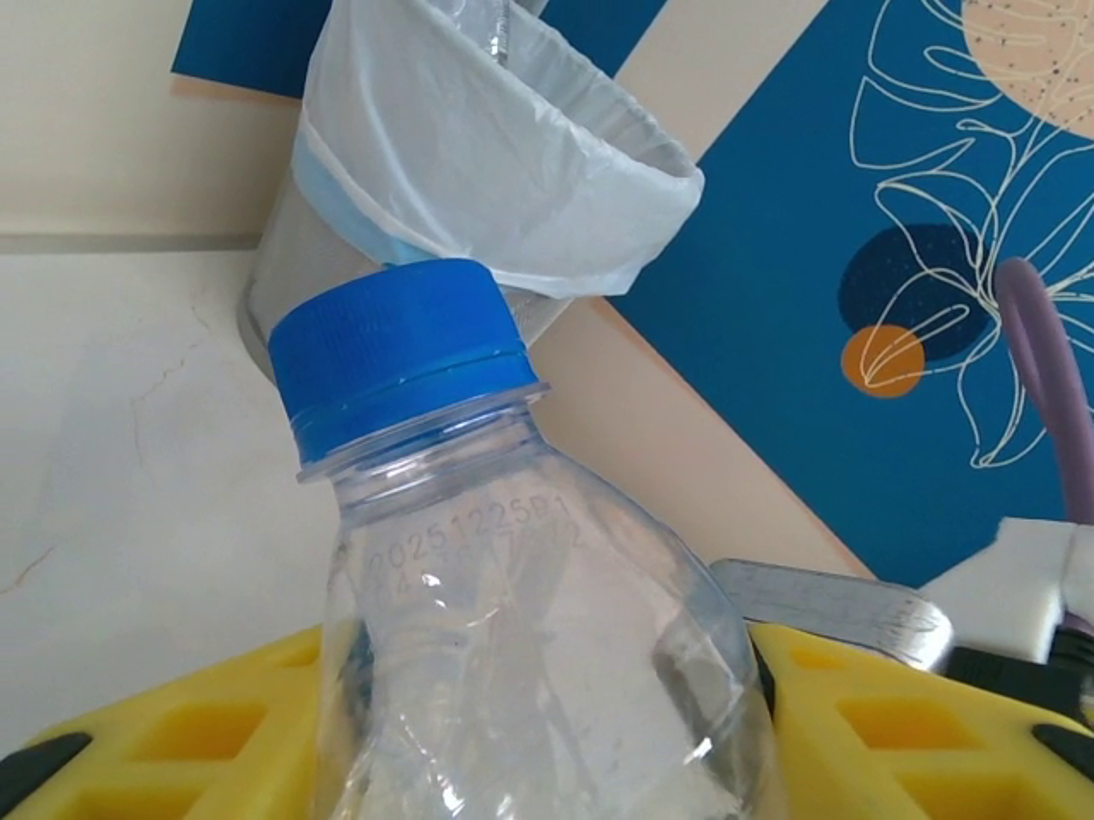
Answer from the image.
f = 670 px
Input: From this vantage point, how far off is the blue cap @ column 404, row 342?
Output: about 72 mm
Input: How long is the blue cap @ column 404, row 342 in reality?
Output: about 27 mm
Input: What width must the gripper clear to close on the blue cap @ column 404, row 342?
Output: about 16 mm
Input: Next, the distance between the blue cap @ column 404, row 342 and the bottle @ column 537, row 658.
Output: about 35 mm
